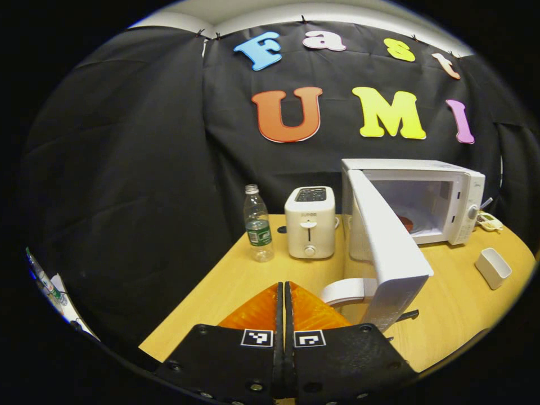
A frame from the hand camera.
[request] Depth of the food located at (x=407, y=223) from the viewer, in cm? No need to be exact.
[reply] approximately 39 cm
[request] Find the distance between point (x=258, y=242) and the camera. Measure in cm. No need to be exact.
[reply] approximately 42 cm
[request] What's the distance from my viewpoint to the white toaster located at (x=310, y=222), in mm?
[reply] approximately 384 mm
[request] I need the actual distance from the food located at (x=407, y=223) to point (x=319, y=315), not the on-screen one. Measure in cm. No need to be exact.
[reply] approximately 47 cm
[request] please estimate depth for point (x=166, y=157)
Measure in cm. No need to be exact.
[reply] approximately 57 cm
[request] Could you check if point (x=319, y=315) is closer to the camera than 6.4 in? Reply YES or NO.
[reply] YES
